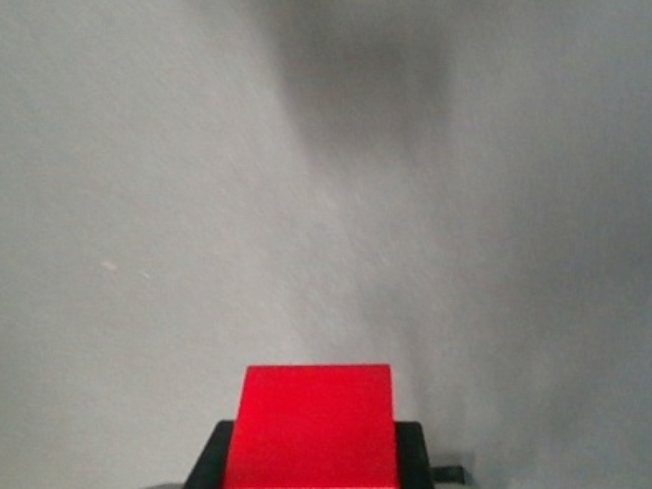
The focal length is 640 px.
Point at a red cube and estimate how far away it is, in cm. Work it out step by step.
Position in the image: (312, 471)
Edge pixels: (224, 473), (397, 473)
Size in the image = 397 − 224 = 173 px
Physical size ≈ 3.5 cm
Distance = focal length × physical size / size in the image = 640 × 3.5 / 173 = 12.9 cm
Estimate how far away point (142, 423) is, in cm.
29.0
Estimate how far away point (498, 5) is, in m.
0.184
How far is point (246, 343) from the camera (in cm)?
26.2
